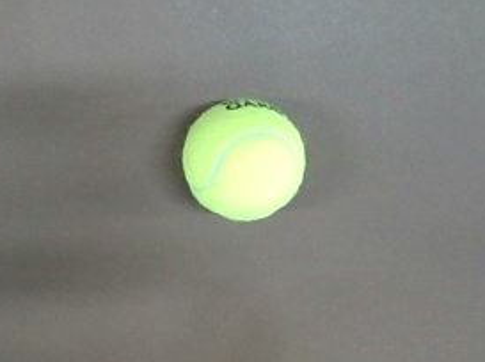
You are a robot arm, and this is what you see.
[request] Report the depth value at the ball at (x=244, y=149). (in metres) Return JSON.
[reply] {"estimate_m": 0.356}
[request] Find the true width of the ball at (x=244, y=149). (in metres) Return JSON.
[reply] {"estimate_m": 0.065}
